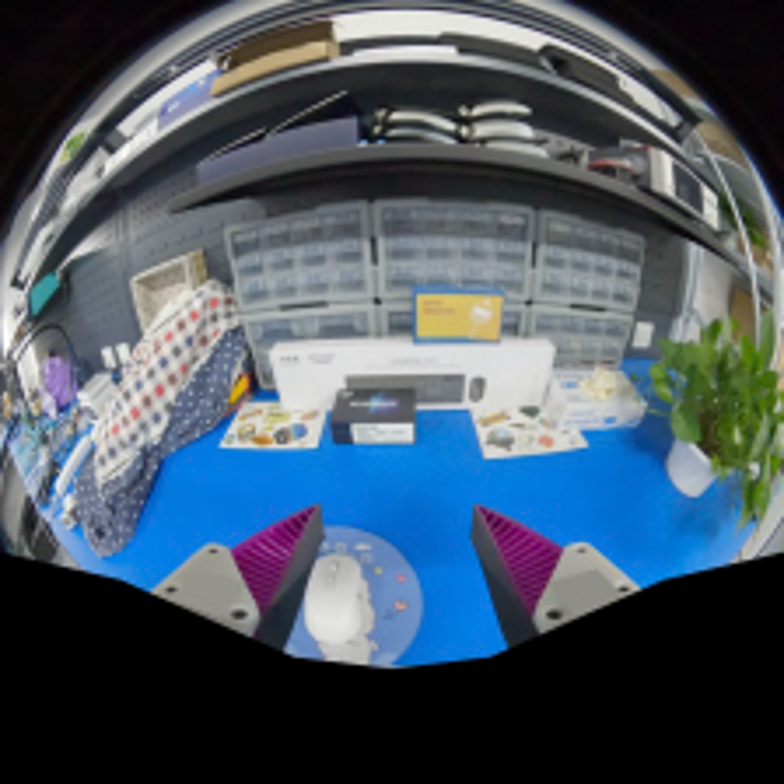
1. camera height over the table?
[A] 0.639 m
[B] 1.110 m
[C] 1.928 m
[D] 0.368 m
[D]
